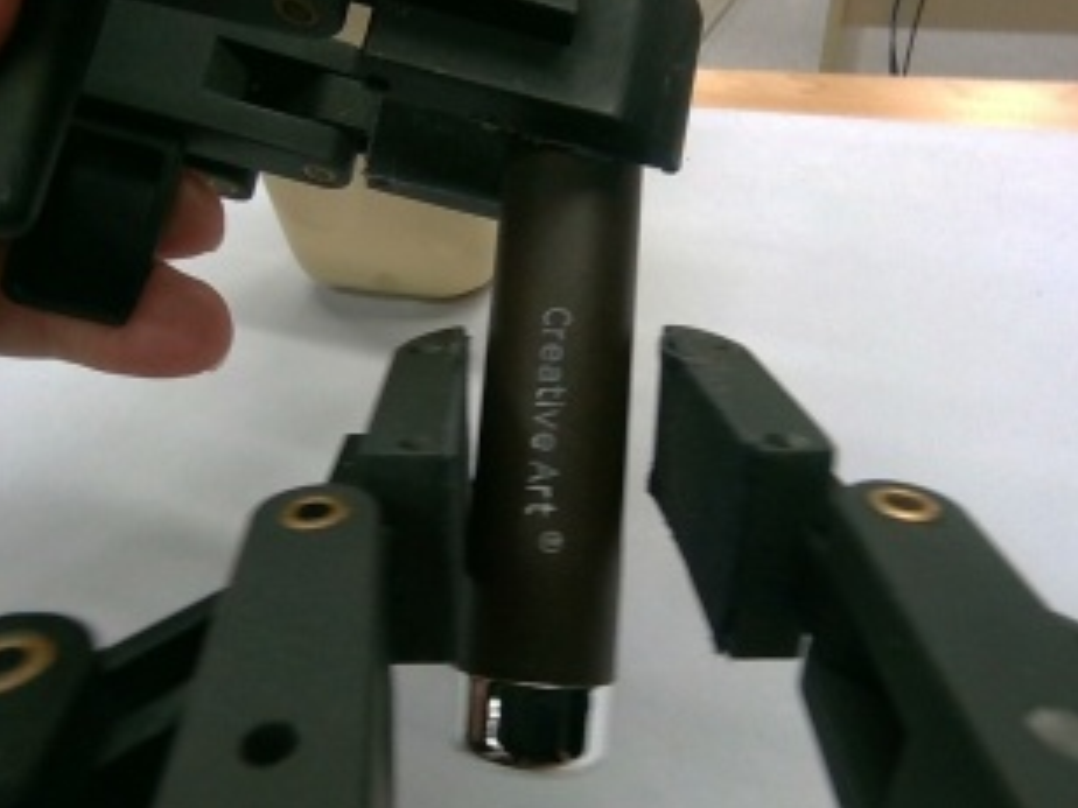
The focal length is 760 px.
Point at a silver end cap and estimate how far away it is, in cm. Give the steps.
Position in the image: (533, 722)
Endpoints: (470, 720), (603, 730)
Size in pixels = sqrt((603 - 470)^2 + (730 - 720)^2) = 133 px
Actual size ≈ 1.7 cm
Depth = focal length * actual size / size in pixels = 760 * 1.7 / 133 = 9.7 cm
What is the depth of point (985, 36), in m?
1.545
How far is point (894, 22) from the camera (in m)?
1.511
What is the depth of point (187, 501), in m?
0.220
